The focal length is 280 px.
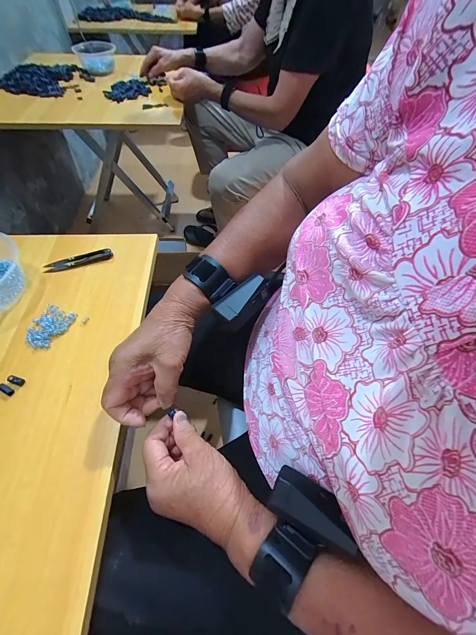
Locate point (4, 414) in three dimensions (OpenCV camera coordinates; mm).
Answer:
(-259, 107, 309)

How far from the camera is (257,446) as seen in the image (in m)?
0.29

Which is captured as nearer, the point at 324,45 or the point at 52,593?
the point at 52,593

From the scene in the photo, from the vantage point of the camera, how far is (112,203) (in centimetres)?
135.2

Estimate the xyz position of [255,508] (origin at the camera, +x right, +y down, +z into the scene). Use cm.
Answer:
(1.5, 16.9, 24.6)

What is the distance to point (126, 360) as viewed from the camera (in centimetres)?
26.8

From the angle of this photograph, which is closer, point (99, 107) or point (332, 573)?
point (332, 573)

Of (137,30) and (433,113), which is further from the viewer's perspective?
(137,30)

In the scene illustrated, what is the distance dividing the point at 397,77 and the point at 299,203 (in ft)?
0.46

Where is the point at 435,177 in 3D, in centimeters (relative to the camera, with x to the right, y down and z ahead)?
(11.3, -8.0, 16.0)

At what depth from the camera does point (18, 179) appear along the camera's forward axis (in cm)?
90.0

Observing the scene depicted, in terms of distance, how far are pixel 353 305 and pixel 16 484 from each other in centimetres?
35.5

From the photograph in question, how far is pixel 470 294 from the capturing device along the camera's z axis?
0.13 meters

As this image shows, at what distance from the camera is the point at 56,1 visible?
1.00 meters

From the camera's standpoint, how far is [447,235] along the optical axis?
0.14 m

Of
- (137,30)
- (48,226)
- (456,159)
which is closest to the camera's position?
(456,159)

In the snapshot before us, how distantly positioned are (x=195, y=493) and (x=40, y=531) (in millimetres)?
152

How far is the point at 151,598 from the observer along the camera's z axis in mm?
242

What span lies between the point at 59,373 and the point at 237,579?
0.933 ft

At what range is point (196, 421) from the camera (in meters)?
0.78

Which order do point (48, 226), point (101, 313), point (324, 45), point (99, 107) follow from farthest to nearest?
1. point (48, 226)
2. point (99, 107)
3. point (324, 45)
4. point (101, 313)

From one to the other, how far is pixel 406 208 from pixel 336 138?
12.0cm

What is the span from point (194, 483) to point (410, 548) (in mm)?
172
